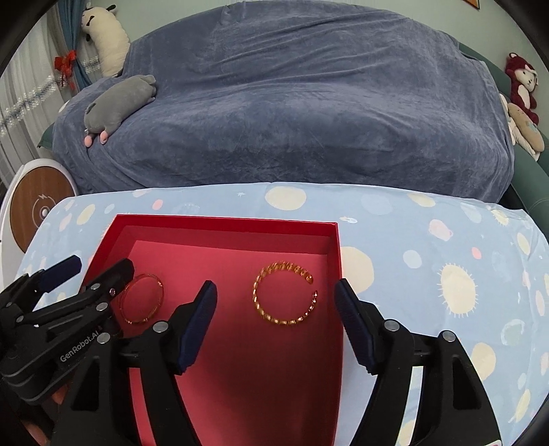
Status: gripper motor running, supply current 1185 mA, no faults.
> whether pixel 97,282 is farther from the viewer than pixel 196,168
no
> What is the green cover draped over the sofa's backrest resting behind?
The cover draped over the sofa is greyish blue, not green, and it is behind the table.
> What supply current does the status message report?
1185 mA
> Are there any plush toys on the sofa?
Yes, there are.
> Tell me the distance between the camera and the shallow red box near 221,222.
7.4 inches
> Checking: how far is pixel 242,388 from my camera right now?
5.4 inches
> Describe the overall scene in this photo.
A robot gripper with black jaws reaches over a table in what looks like a living room. On the table is an open container holding ring-shaped items that look like bracelets. Behind it is a covered sofa with soft toys, and a curtain hangs at the left.
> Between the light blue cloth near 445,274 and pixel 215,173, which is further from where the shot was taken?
pixel 215,173
